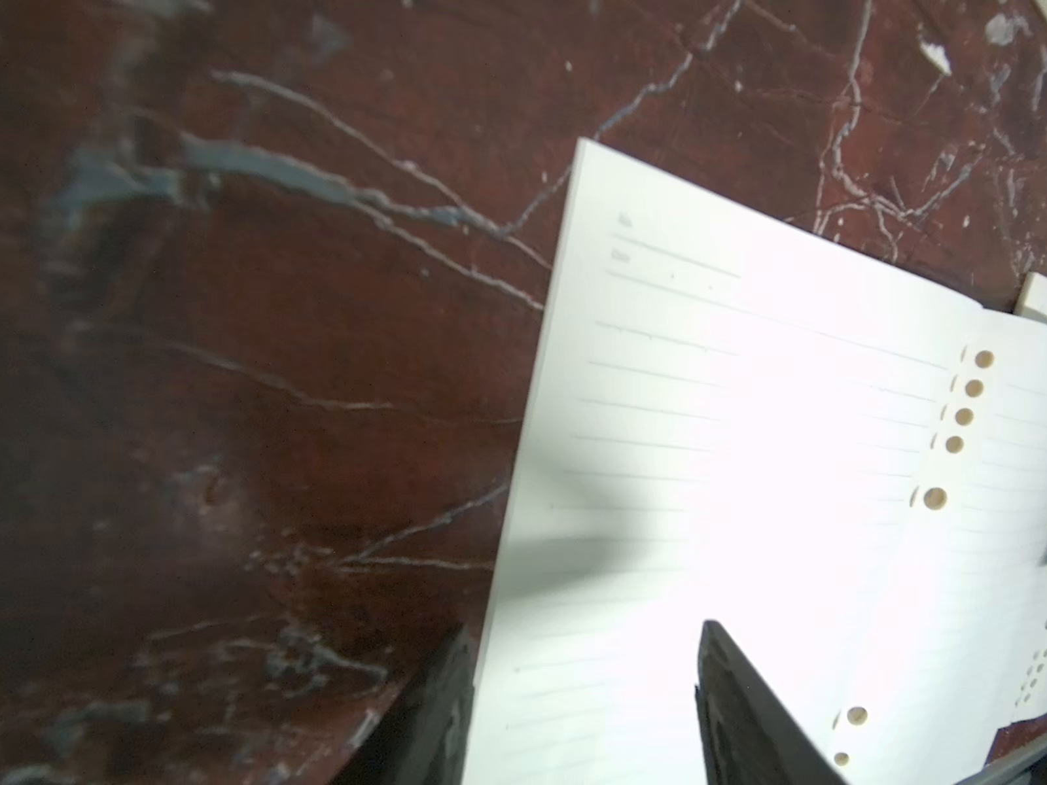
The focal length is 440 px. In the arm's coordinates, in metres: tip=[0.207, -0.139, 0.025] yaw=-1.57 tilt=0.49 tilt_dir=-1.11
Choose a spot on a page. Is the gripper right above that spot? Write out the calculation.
Page: pixel (743, 374)
Where the gripper would land: (558, 597)
Error right in the picture ≈ 0.052 m
Error up in the picture ≈ 0.048 m
Picture right, in the arm's axes = (cos(yaw), sin(yaw)) = (cos(-1.57), sin(-1.57)) = (0.001, -1.000)
Picture up, in the arm's axes = (-sin(yaw), cos(yaw)) = (1.000, 0.001)
Move = error right × picture right + error up × picture up = 0.052 × (0.001, -1.000) + 0.048 × (1.000, 0.001) = (0.048, -0.052) m
Target = tip + move = (0.207, -0.139) + (0.048, -0.052) = (0.255, -0.191) m
Length of the move = √(0.048² + (-0.052)²) = 0.071 m
Lined up (within 0.02 m)? 0.071 ≥ 0.02, so no
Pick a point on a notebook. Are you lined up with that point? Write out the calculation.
Notebook: pixel (822, 456)
Where the gripper would land: (558, 597)
Error right in the picture ≈ 0.084 m
Error up in the picture ≈ 0.021 m
Picture right, in the arm's axes = (cos(yaw), sin(yaw)) = (cos(-1.57), sin(-1.57)) = (0.001, -1.000)
Picture up, in the arm's axes = (-sin(yaw), cos(yaw)) = (1.000, 0.001)
Move = error right × picture right + error up × picture up = 0.084 × (0.001, -1.000) + 0.021 × (1.000, 0.001) = (0.021, -0.084) m
Target = tip + move = (0.207, -0.139) + (0.021, -0.084) = (0.228, -0.223) m
Length of the move = √(0.021² + (-0.084)²) = 0.087 m
Lined up (within 0.02 m)? 0.087 ≥ 0.02, so no
